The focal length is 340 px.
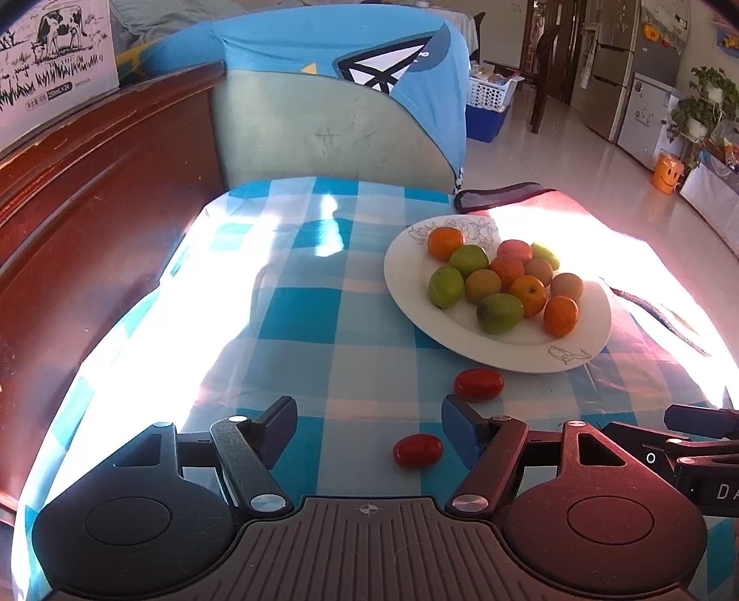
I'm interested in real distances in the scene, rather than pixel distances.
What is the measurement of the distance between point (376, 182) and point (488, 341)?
0.920ft

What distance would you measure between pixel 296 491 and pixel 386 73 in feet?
1.314

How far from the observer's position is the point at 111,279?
0.740ft

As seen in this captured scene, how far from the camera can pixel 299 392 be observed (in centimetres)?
21.1

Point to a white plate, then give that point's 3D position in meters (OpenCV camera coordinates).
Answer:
[407,296], at (0.027, -0.017, 0.256)

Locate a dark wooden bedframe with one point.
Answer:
[93, 194]

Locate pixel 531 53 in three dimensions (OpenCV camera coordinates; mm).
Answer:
(2056, -3391, 3063)

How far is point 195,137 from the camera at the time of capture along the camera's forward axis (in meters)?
0.316

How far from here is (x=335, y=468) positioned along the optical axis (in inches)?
7.06

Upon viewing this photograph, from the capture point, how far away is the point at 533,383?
0.710 ft

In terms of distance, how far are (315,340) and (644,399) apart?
26.4cm

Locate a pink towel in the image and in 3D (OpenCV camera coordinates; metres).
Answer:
(554, 204), at (0.220, -0.138, 0.354)

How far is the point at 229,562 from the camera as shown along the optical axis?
0.043 metres

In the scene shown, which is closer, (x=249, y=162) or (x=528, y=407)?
(x=528, y=407)

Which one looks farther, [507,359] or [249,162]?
[249,162]

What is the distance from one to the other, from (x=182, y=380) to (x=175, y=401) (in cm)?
1.8

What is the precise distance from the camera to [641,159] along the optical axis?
6.036ft

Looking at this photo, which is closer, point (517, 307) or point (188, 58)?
point (517, 307)

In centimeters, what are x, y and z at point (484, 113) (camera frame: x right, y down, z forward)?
(57.6, -104.4, 146.0)

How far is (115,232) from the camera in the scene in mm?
221
